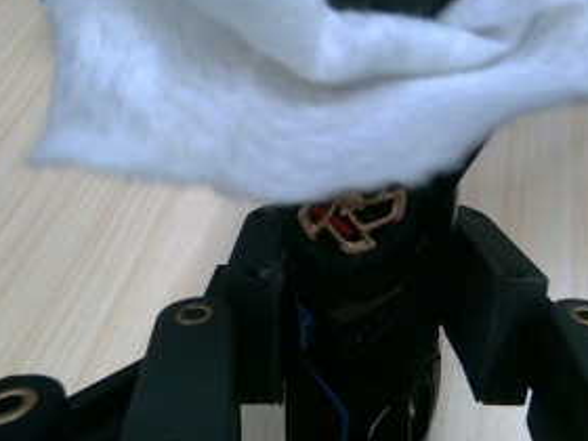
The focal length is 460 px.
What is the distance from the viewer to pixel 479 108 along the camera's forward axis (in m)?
0.064

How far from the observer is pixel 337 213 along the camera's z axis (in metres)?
0.077

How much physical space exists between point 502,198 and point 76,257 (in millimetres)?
198

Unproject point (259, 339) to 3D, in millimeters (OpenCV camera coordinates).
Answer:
(-6, 20, 78)

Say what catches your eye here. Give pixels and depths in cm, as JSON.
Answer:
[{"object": "black cylinder", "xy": [362, 318], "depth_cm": 8.0}, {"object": "wipe", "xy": [299, 93], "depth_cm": 6.3}]

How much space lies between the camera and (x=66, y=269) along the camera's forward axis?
0.218 metres

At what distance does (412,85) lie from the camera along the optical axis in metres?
0.064

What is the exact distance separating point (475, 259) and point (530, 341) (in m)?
0.016

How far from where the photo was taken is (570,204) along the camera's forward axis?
0.621 ft

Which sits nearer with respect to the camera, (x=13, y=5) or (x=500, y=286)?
(x=500, y=286)

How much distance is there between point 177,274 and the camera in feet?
0.677

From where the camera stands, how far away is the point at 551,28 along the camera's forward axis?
0.204 feet

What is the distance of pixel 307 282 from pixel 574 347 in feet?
0.137

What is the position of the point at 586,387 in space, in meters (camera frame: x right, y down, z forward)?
(0.036, 0.020, 0.054)

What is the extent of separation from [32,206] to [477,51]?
0.782 ft

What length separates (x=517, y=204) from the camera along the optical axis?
194 millimetres

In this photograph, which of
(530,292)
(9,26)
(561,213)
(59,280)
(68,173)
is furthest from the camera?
(9,26)

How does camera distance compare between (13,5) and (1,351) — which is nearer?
(1,351)
